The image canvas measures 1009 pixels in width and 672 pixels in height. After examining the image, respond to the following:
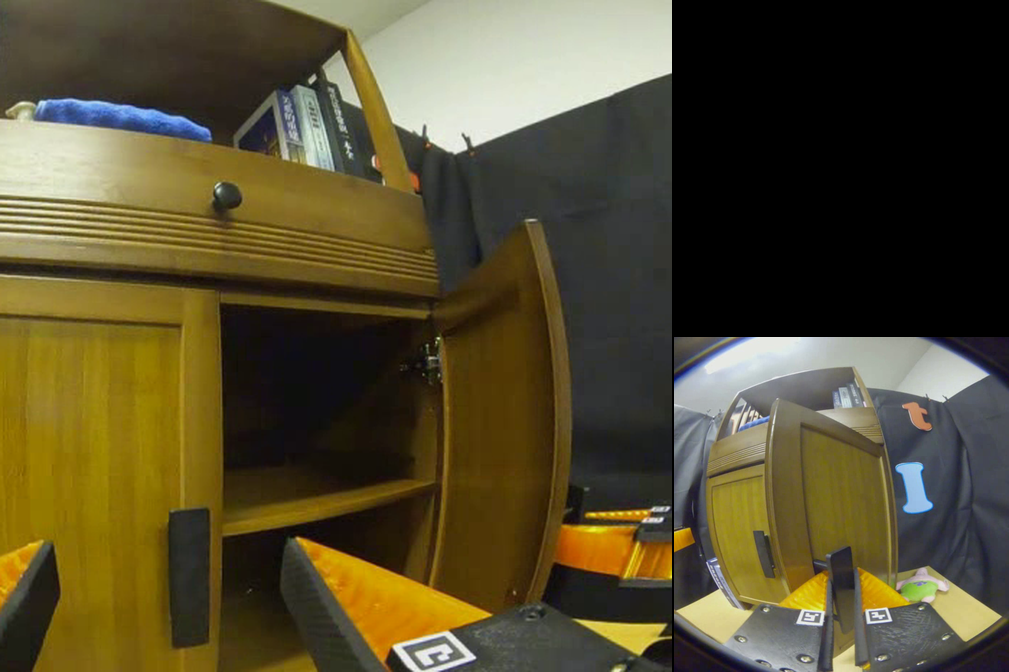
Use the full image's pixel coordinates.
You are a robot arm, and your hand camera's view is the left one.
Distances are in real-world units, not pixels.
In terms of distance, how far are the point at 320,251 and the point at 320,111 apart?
0.353 m

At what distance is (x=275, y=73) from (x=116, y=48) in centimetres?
27.2

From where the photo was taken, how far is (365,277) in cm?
43.2

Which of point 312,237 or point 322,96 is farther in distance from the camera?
point 322,96

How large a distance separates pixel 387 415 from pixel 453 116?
4.655 feet

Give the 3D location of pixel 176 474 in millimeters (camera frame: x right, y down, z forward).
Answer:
(-107, 113, 298)

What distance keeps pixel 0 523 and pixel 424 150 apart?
1.295 m

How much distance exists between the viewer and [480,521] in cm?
40.1

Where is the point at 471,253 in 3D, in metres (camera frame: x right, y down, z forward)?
(0.379, -0.243, 1.206)

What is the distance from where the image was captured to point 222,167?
1.207 ft

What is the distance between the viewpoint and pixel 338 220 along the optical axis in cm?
43.3

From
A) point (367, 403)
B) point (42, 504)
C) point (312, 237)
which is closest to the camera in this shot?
point (42, 504)

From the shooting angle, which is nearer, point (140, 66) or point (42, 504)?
point (42, 504)

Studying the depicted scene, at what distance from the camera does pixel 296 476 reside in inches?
20.82

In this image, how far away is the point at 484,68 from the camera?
142.1 centimetres

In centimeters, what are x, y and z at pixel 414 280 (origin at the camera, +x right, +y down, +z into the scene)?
(8.5, -6.4, 47.8)

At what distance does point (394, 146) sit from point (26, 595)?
0.608 metres

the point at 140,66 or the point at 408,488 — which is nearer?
the point at 408,488

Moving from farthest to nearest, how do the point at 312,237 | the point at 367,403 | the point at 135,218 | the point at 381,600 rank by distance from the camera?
the point at 367,403 → the point at 312,237 → the point at 135,218 → the point at 381,600

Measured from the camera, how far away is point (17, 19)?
1.321 ft

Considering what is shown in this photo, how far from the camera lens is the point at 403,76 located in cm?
178.4

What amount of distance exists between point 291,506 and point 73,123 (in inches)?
16.90

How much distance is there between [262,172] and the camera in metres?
0.392
